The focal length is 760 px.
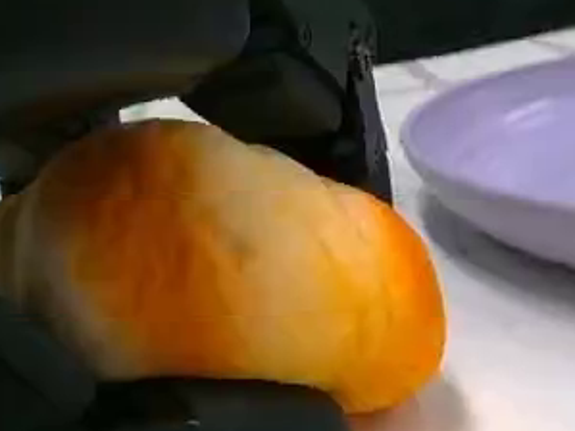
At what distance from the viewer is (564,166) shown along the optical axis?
0.867ft

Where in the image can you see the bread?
(216, 266)

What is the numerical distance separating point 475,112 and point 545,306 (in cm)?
11.4

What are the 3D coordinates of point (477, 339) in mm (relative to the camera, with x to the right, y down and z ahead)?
(47, 31, 187)

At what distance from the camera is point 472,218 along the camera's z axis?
0.713 feet

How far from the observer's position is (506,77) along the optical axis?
1.005ft

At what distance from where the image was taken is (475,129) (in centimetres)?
28.5

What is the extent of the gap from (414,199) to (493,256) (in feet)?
0.19

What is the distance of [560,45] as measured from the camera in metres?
0.53

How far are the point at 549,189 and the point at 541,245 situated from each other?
0.201ft

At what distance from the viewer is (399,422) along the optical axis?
159 millimetres

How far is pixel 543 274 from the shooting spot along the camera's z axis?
21.5cm

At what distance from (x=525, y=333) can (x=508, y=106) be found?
0.451ft

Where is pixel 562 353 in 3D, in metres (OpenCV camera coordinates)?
(0.064, 0.032, 0.176)

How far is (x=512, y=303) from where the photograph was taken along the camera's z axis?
0.662 ft
